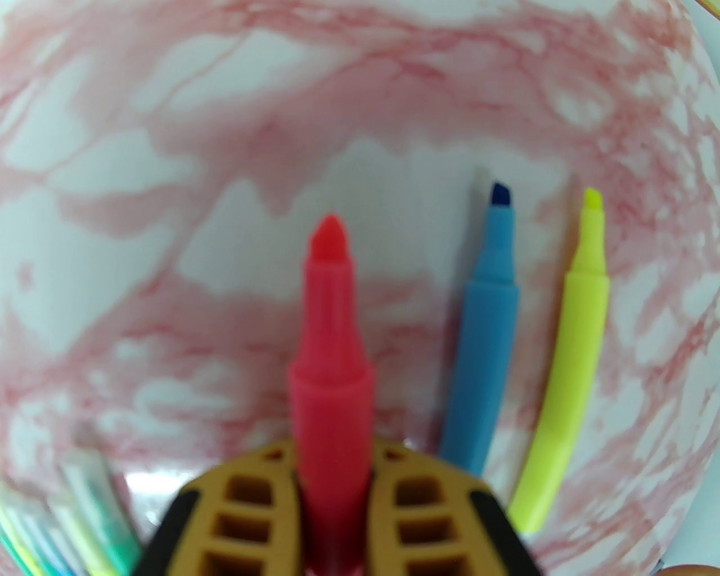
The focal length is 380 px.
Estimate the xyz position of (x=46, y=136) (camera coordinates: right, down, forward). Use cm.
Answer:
(-9.0, -4.2, 8.2)

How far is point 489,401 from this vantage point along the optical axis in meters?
0.09

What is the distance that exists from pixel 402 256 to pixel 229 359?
0.05 meters

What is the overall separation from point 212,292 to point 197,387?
2.7 centimetres

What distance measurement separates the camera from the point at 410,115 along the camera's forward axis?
0.09 meters

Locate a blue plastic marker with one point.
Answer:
(489,326)

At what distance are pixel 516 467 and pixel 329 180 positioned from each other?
4.36 inches

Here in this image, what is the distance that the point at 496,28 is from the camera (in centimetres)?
9.2

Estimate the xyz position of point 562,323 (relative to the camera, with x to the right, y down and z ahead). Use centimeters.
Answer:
(6.7, 1.5, 9.6)

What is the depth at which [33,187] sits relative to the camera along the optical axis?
0.08m

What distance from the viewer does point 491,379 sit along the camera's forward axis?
86mm

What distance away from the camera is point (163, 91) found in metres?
0.09

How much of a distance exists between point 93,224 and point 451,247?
98mm

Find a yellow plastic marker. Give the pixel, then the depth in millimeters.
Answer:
[577, 359], 90 millimeters

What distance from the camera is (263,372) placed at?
94 mm

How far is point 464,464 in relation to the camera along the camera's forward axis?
0.09 meters

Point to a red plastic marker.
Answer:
[329,337]
